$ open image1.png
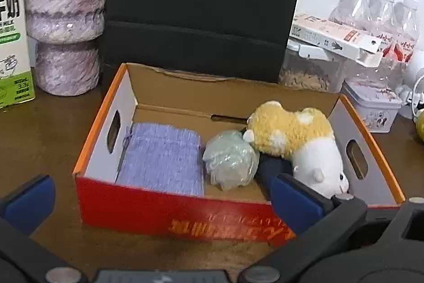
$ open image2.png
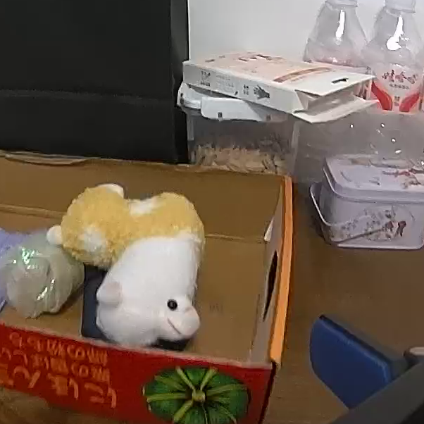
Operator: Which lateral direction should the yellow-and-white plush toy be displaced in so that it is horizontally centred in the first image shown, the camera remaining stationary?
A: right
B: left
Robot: B
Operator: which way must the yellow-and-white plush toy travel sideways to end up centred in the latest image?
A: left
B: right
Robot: B
